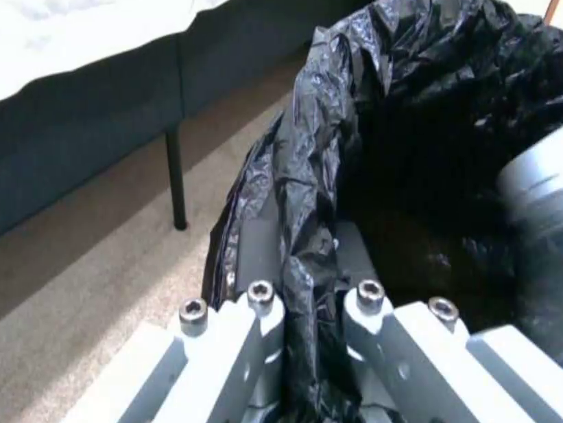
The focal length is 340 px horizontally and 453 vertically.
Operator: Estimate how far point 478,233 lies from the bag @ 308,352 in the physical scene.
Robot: 15.8 cm
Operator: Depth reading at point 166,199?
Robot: 74.5 cm
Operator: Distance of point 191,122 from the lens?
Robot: 97.2 cm
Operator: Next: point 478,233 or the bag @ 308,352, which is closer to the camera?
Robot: The bag @ 308,352
